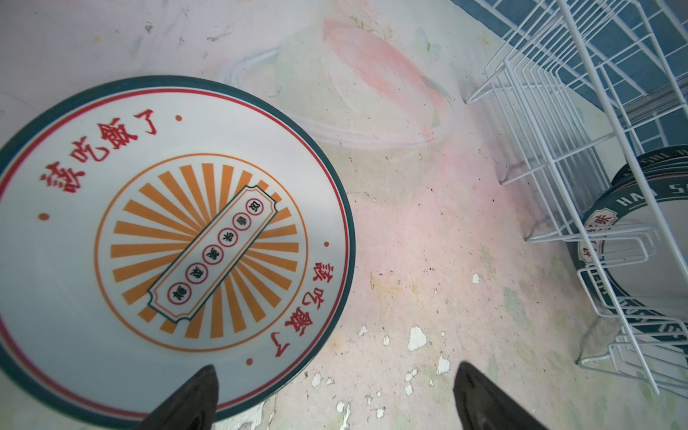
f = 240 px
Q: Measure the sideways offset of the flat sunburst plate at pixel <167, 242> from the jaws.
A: left 94 mm
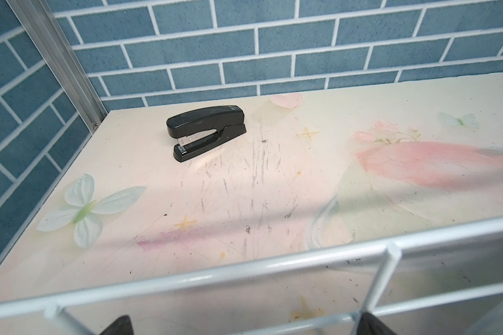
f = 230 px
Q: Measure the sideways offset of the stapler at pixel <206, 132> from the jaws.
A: left 46 mm
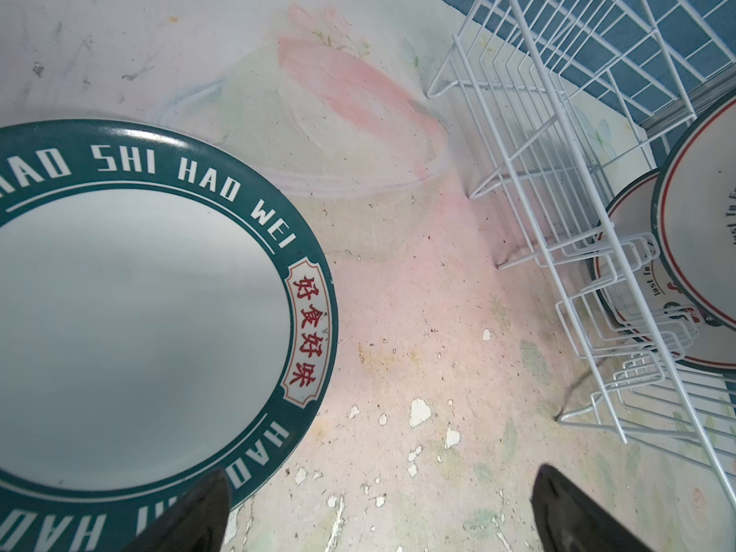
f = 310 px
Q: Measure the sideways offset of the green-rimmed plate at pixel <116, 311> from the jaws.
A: left 126 mm
